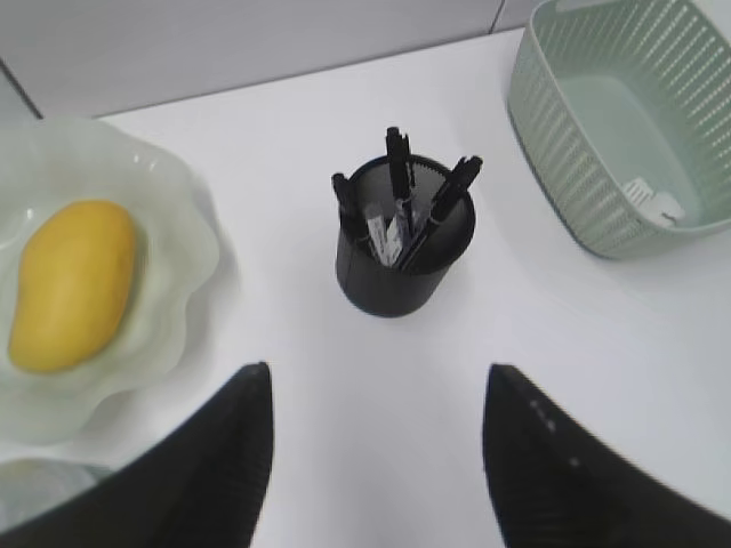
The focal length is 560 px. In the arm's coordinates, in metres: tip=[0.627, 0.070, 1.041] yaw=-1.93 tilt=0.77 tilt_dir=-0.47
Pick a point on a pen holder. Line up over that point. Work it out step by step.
Pen holder: at (386, 291)
Where the gripper would land: (325, 466)
Offset right in the picture ≈ 0.033 m
Offset up in the picture ≈ 0.101 m
Picture right, in the arm's axes = (cos(yaw), sin(yaw)) = (cos(-1.93), sin(-1.93)) = (-0.352, -0.936)
Picture up, in the arm's axes = (-sin(yaw), cos(yaw)) = (0.936, -0.352)
Move = offset right × picture right + offset up × picture up = 0.033 × (-0.352, -0.936) + 0.101 × (0.936, -0.352) = (0.083, -0.066) m
Goal = tip + move = (0.627, 0.070) + (0.083, -0.066) = (0.710, 0.004) m
Length of the move = √(0.083² + (-0.066)²) = 0.106 m
Lined up before moving (within 0.02 m)? 0.106 ≥ 0.02, so no
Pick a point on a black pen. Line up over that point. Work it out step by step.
Black pen: at (452, 188)
Where the gripper would land: (325, 466)
Offset right in the picture ≈ 0.065 m
Offset up in the picture ≈ 0.151 m
Picture right, in the arm's axes = (cos(yaw), sin(yaw)) = (cos(-1.93), sin(-1.93)) = (-0.352, -0.936)
Picture up, in the arm's axes = (-sin(yaw), cos(yaw)) = (0.936, -0.352)
Move = offset right × picture right + offset up × picture up = 0.065 × (-0.352, -0.936) + 0.151 × (0.936, -0.352) = (0.118, -0.114) m
Goal = tip + move = (0.627, 0.070) + (0.118, -0.114) = (0.745, -0.044) m
Length of the move = √(0.118² + (-0.114)²) = 0.164 m
Lined up before moving (within 0.02 m)? 0.164 ≥ 0.02, so no
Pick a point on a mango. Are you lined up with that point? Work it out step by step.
Mango: at (77, 263)
Where the gripper would land: (325, 466)
Offset right in the picture ≈ -0.158 m
Offset up in the picture ≈ 0.113 m
Picture right, in the arm's axes = (cos(yaw), sin(yaw)) = (cos(-1.93), sin(-1.93)) = (-0.352, -0.936)
Picture up, in the arm's axes = (-sin(yaw), cos(yaw)) = (0.936, -0.352)
Move = offset right × picture right + offset up × picture up = -0.158 × (-0.352, -0.936) + 0.113 × (0.936, -0.352) = (0.161, 0.108) m
Goal = tip + move = (0.627, 0.070) + (0.161, 0.108) = (0.788, 0.178) m
Length of the move = √(0.161² + 0.108²) = 0.194 m
Lined up (within 0.02 m)? 0.194 ≥ 0.02, so no
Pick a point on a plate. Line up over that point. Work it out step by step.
Plate: at (57, 162)
Where the gripper would land: (325, 466)
Offset right in the picture ≈ -0.189 m
Offset up in the picture ≈ 0.188 m
Picture right, in the arm's axes = (cos(yaw), sin(yaw)) = (cos(-1.93), sin(-1.93)) = (-0.352, -0.936)
Picture up, in the arm's axes = (-sin(yaw), cos(yaw)) = (0.936, -0.352)
Move = offset right × picture right + offset up × picture up = -0.189 × (-0.352, -0.936) + 0.188 × (0.936, -0.352) = (0.242, 0.111) m
Goal = tip + move = (0.627, 0.070) + (0.242, 0.111) = (0.869, 0.181) m
Length of the move = √(0.242² + 0.111²) = 0.266 m
Lined up before moving (within 0.02 m)? 0.266 ≥ 0.02, so no
